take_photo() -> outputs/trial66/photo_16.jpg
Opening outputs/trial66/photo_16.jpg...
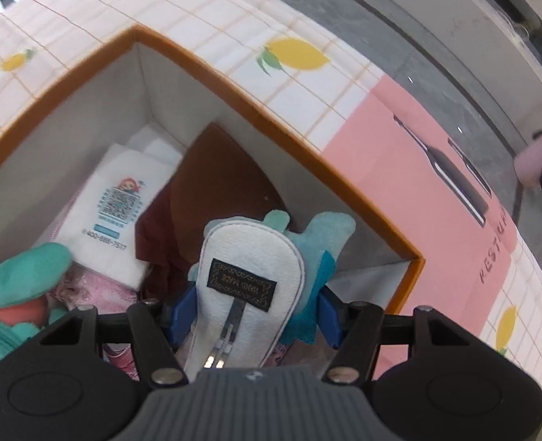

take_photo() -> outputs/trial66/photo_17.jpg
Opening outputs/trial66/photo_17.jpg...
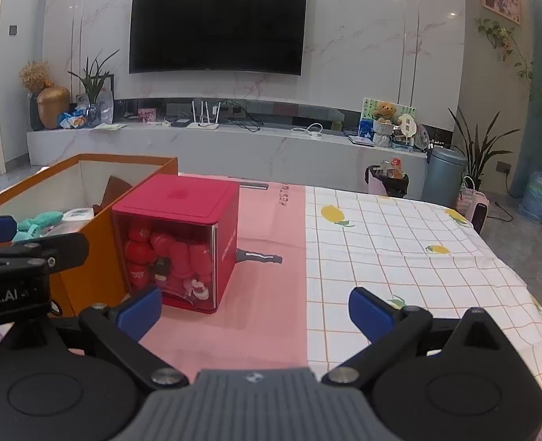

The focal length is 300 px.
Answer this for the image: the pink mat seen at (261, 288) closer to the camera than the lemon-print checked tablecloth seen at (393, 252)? yes
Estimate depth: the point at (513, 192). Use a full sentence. In camera coordinates, the point at (513, 192) has a depth of 190.7 cm.
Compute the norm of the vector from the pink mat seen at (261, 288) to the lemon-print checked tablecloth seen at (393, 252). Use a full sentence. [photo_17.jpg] A string stretched from the pink mat seen at (261, 288) to the lemon-print checked tablecloth seen at (393, 252) would measure 22.6 cm.
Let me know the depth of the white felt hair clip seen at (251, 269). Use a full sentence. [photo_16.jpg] The white felt hair clip seen at (251, 269) has a depth from the camera of 11.9 cm.
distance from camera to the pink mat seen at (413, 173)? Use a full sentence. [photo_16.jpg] Along the camera's viewing axis, the pink mat seen at (413, 173) is 28.3 cm out.
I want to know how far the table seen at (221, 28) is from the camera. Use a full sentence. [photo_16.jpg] The depth of the table seen at (221, 28) is 27.1 cm.
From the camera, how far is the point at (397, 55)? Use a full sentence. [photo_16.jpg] Relative to the camera, the point at (397, 55) sits at a depth of 91.9 cm.
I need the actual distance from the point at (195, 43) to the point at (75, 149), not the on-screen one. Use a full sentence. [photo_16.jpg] The vector from the point at (195, 43) to the point at (75, 149) has a length of 17.0 cm.
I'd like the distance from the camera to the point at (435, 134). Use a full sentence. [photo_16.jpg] The distance from the camera to the point at (435, 134) is 30.5 cm.
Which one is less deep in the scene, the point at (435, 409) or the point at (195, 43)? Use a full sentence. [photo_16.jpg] Comparing the point at (435, 409) and the point at (195, 43), the smaller distance from the camera belongs to the point at (435, 409).
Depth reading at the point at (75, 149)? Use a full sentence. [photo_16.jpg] From the lens, the point at (75, 149) is about 17.1 cm away.
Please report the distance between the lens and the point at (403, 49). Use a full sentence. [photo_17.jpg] From the lens, the point at (403, 49) is about 159.9 cm away.
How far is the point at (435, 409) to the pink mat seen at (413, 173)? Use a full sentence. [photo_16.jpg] The distance of the point at (435, 409) from the pink mat seen at (413, 173) is about 27.4 cm.
